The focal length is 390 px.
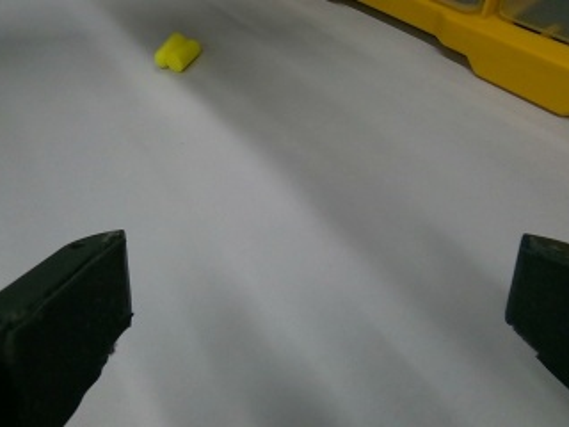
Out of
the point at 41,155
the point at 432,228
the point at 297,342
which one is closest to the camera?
the point at 297,342

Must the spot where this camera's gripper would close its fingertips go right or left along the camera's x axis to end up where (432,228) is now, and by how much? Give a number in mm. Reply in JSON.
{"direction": "right", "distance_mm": 53}

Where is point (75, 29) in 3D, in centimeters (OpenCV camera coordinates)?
(-16.3, -14.3, 29.6)

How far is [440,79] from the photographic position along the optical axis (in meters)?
0.21

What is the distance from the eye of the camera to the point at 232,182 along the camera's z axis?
184 millimetres

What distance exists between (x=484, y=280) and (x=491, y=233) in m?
0.02

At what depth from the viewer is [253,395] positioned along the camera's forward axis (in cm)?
12.8

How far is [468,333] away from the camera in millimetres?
131

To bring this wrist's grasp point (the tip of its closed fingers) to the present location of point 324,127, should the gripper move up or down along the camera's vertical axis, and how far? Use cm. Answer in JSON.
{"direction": "up", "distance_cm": 5.1}

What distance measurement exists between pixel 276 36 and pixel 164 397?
22.1 cm

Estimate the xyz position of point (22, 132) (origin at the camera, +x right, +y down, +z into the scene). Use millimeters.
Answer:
(-157, -49, 228)

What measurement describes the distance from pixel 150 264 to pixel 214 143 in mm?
73

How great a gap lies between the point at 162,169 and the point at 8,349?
0.495ft

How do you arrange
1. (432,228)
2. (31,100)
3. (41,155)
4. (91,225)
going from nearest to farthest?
(432,228), (91,225), (41,155), (31,100)

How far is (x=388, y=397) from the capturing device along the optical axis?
0.12m

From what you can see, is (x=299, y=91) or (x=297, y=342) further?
(x=299, y=91)

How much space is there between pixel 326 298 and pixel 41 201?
150mm

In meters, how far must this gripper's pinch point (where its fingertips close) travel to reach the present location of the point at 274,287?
0.04

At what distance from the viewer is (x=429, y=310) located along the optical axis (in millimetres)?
137

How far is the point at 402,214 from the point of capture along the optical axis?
0.533 ft

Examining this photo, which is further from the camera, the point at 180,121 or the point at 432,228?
the point at 180,121

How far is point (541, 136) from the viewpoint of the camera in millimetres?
177

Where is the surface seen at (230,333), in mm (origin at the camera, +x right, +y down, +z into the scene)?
(-20, 44, 141)

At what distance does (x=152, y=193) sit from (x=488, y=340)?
0.15 metres

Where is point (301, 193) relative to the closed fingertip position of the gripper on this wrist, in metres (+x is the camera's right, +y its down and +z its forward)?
(0.000, -0.016, 0.063)

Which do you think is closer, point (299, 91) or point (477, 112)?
point (477, 112)

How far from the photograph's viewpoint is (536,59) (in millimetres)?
181
